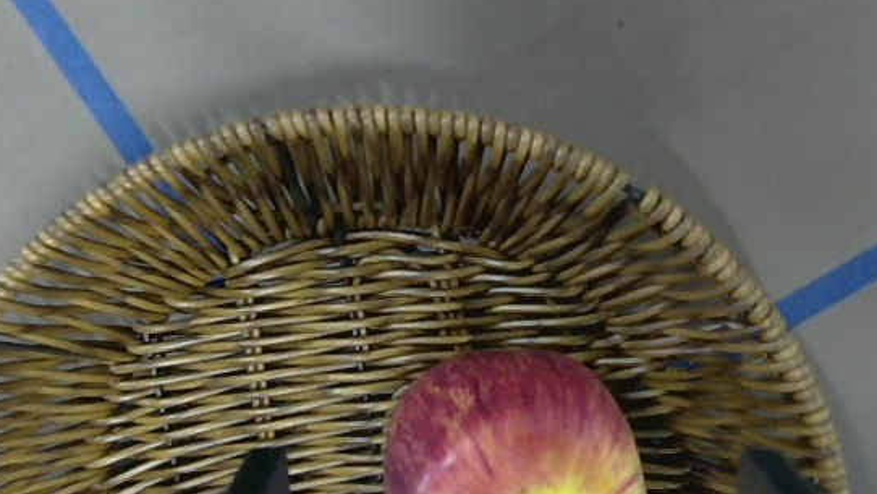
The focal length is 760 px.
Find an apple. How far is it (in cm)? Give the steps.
Position in the image: (515, 485)
Edges: (384, 482), (643, 482)
Apparent size = 643 - 384 = 259 px
Actual size ≈ 6.7 cm
Distance = focal length · actual size / apparent size = 760 · 6.7 / 259 = 19.7 cm
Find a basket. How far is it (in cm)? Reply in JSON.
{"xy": [398, 185], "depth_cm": 21.0}
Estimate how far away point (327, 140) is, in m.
0.195
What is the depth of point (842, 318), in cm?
24.1
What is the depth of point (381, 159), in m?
0.201
